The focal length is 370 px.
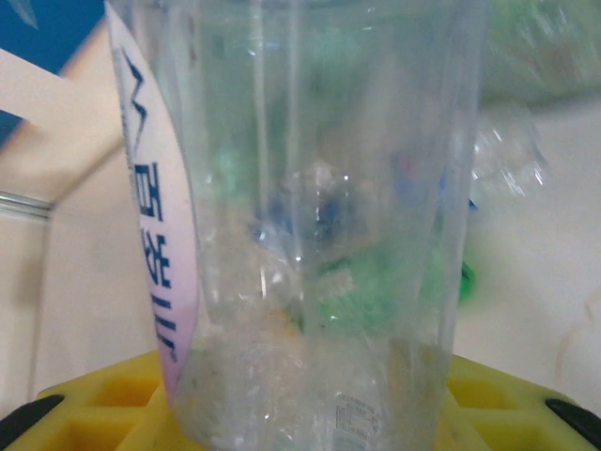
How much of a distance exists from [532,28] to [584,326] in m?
0.173

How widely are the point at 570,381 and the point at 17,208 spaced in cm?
97.3

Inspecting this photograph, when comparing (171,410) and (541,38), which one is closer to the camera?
(171,410)

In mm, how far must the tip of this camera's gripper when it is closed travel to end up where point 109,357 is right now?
540

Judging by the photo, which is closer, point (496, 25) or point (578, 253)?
point (496, 25)

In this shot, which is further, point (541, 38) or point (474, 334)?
point (474, 334)

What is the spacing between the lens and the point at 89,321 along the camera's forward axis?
58.8cm

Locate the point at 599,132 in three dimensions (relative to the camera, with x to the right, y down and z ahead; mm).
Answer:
(194, -60, 236)

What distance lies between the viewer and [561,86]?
22.4 centimetres

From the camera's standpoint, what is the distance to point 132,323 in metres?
0.513

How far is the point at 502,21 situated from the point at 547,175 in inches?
4.58

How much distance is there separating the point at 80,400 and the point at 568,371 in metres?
0.262

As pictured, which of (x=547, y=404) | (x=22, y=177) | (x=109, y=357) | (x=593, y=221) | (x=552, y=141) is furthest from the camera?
(x=22, y=177)

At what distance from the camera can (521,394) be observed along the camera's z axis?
0.065 meters

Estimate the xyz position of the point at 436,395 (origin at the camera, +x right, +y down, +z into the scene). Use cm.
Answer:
(2.5, 3.0, 6.6)

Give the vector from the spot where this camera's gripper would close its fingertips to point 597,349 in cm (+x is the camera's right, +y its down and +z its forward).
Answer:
(17.4, 3.9, 12.1)

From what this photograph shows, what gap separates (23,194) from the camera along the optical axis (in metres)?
0.792

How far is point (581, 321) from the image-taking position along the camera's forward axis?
22.2cm

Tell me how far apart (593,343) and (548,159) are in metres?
0.120

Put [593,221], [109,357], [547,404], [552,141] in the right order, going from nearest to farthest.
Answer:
[547,404], [593,221], [552,141], [109,357]

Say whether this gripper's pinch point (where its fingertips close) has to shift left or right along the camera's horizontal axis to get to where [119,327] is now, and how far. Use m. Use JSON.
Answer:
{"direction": "left", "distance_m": 0.260}

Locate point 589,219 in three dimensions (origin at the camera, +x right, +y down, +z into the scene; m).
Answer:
(0.183, -0.004, 0.230)

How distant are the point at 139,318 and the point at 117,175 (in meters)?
0.270

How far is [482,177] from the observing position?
0.833 ft

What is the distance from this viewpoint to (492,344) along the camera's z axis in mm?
247

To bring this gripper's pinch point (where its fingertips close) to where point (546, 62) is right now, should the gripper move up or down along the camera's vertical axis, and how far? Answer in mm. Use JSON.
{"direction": "up", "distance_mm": 125}

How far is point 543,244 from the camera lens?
0.242 m
